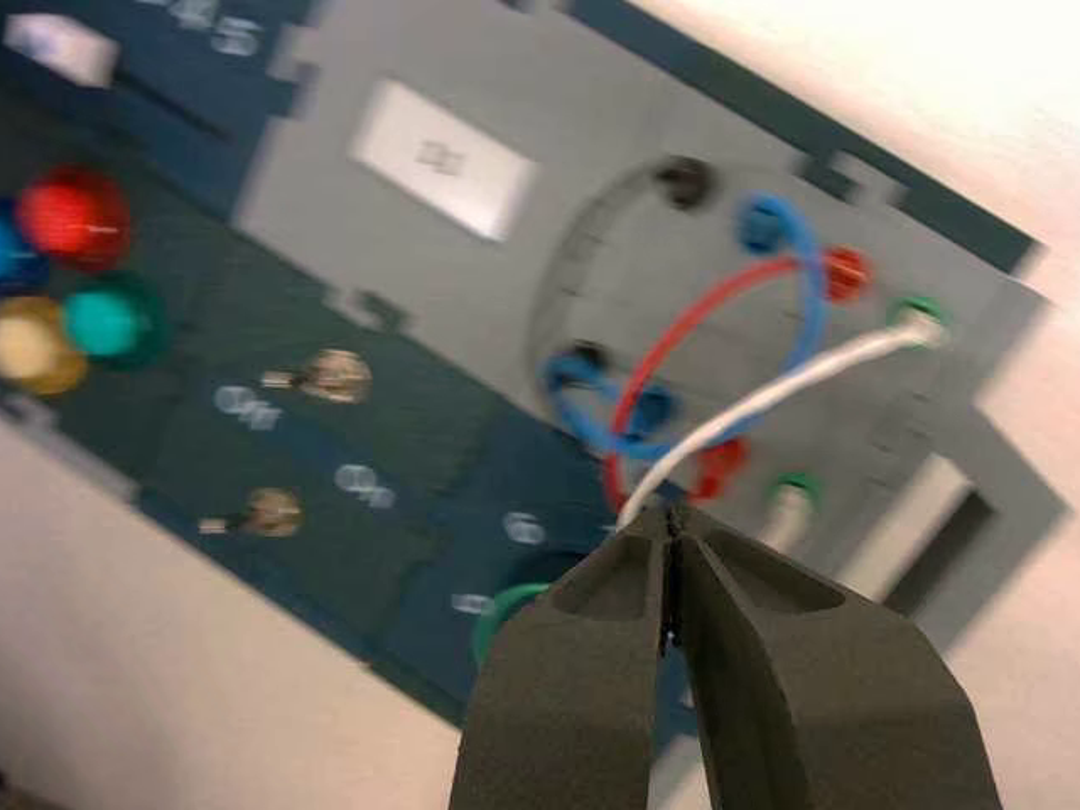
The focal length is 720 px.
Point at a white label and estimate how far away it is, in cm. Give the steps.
Position in the image: (417, 144)
Opposite edges: (366, 113), (519, 207)
Span in the image = √((519 − 366)² + (207 − 113)²) = 180 px
Physical span ≈ 5.1 cm
Depth = focal length × physical span ÷ span in the image = 720 × 5.1 ÷ 180 = 20.4 cm
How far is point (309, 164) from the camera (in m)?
0.20
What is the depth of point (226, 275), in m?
0.22
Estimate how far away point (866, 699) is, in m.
0.07
